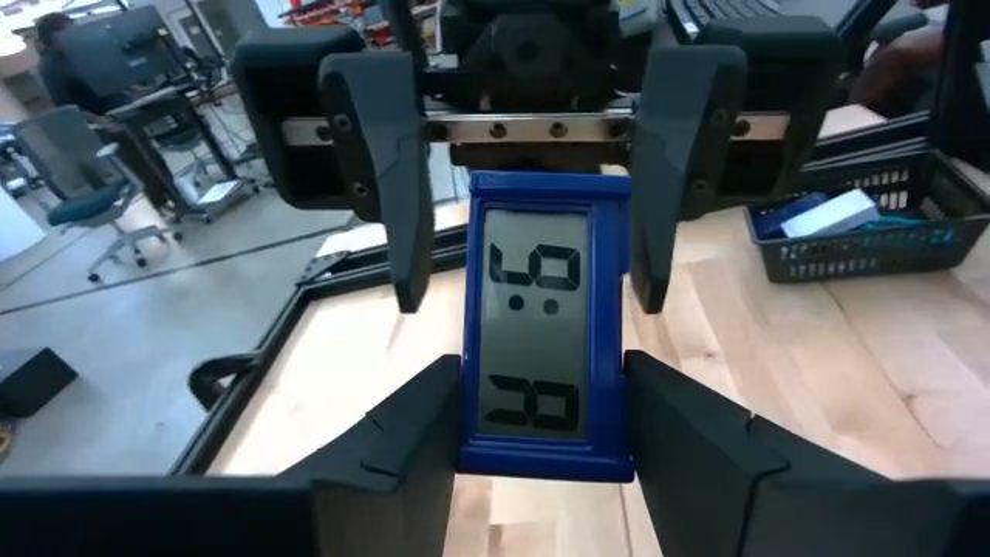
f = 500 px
How wide do my fingers need to spread to hold the grey number display at x=545, y=341? A rough figure will do.
=> 21 mm
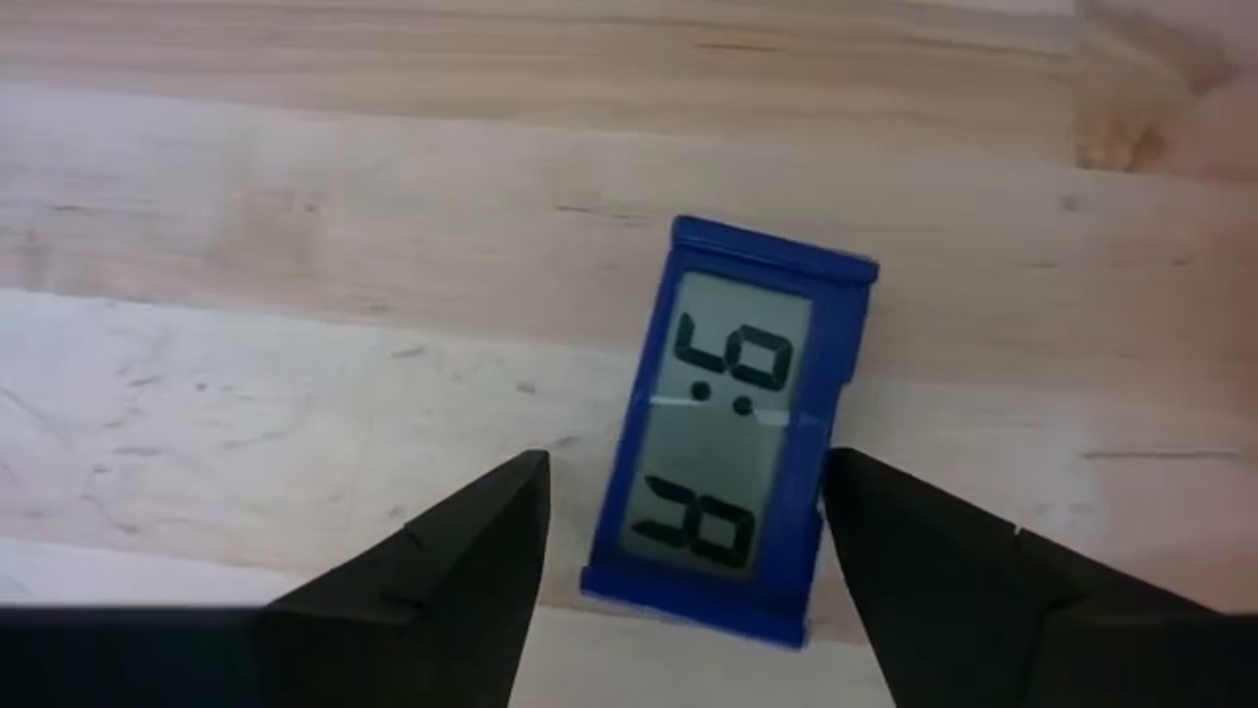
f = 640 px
How wide do my fingers need to spread to hold the blue clock at x=738, y=457? A rough figure will do.
=> 31 mm
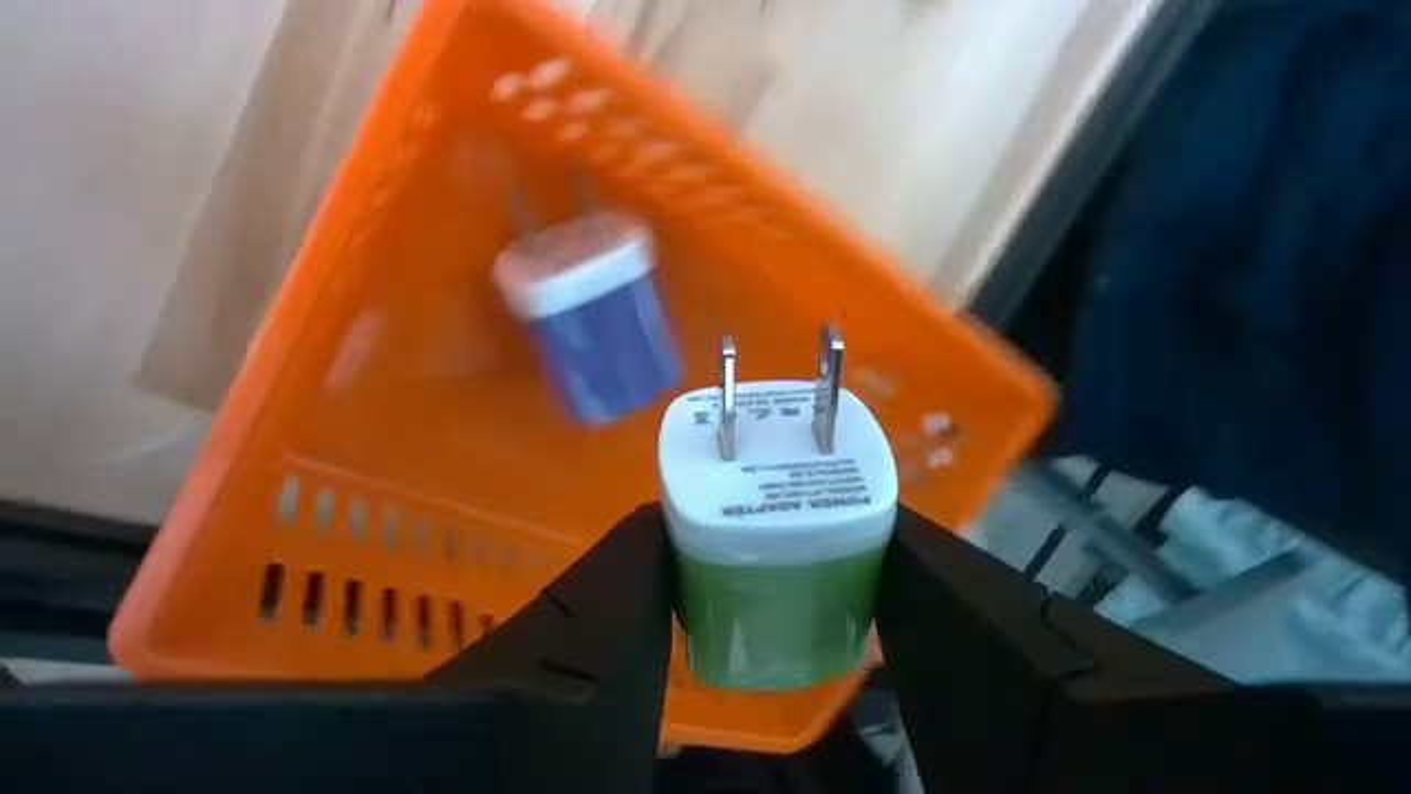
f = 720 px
How wide do my fingers need to spread to hold the green-and-white plug at x=777, y=537? A rough figure will do.
=> 27 mm
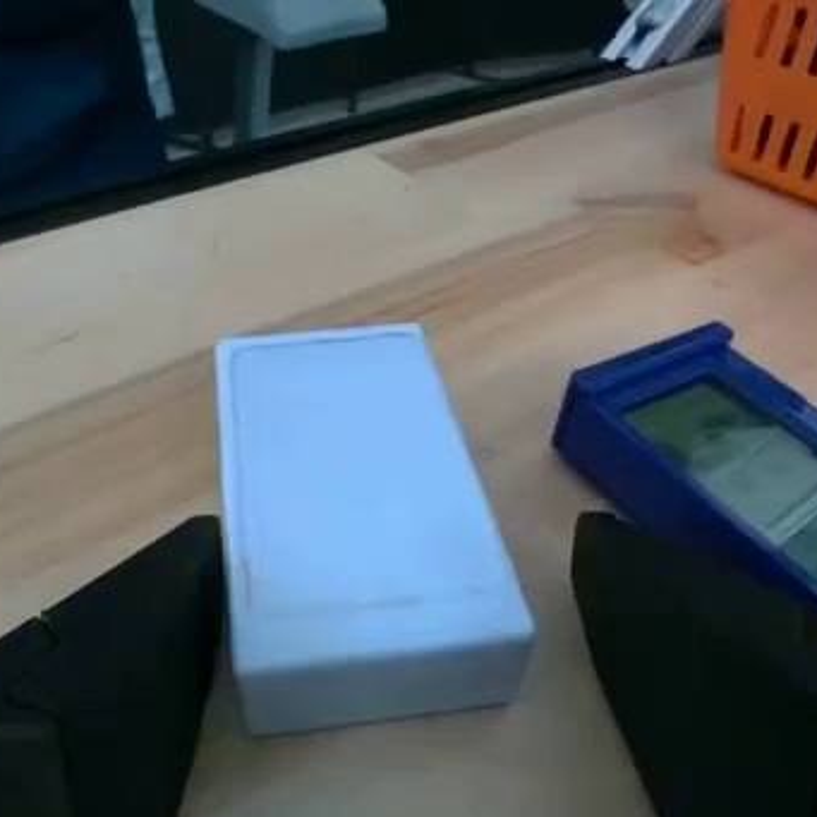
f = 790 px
How wide do my fingers need to spread to hold the white rectangular block at x=360, y=528?
a: 16 mm
b: 8 mm
c: 67 mm
d: 33 mm
=> d
